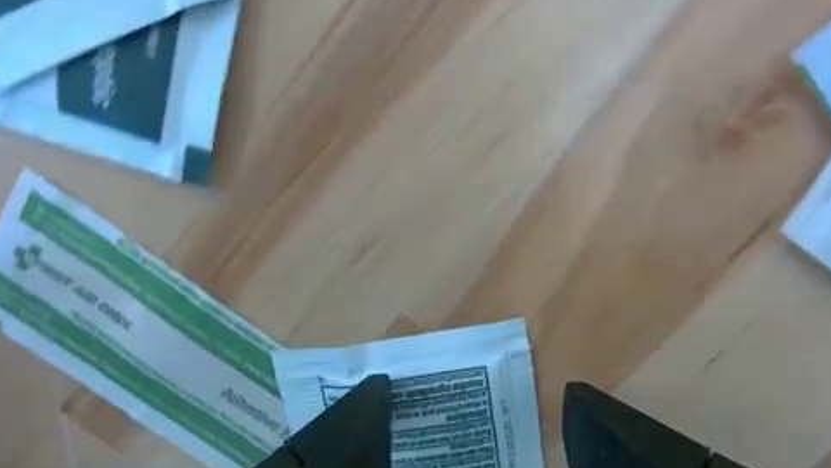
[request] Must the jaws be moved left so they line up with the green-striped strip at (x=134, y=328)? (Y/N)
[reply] Y
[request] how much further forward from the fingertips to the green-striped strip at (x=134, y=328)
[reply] 1.2 cm
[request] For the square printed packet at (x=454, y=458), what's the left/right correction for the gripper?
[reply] 0.5 cm left
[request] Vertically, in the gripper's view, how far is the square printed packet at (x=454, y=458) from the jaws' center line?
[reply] 1.7 cm down
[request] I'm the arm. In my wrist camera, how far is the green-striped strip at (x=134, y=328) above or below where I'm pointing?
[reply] 1.1 cm up
